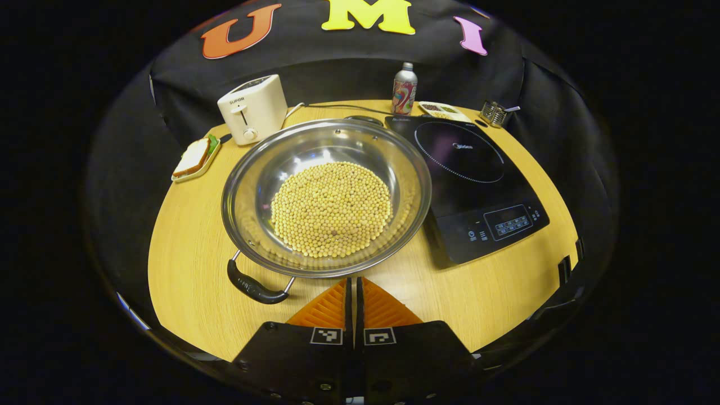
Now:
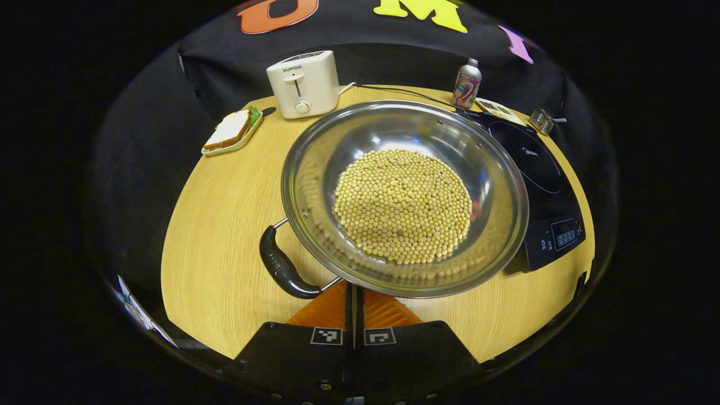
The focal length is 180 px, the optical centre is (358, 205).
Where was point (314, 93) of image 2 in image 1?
[258, 121]
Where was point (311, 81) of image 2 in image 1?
[254, 111]
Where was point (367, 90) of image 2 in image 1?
[312, 110]
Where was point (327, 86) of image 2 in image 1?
[269, 113]
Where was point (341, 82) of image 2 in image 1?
[289, 104]
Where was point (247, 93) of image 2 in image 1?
[210, 119]
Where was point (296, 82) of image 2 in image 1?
[241, 112]
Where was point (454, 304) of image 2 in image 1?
hidden
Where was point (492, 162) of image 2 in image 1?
[406, 164]
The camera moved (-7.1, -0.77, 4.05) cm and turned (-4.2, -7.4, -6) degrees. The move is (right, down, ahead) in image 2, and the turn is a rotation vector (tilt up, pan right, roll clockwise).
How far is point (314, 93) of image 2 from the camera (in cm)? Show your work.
In image 1: (258, 121)
Lens distortion: too large to triangulate
Depth: about 27.6 cm
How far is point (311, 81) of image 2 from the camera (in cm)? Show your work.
In image 1: (254, 111)
Lens distortion: too large to triangulate
Depth: about 24.9 cm
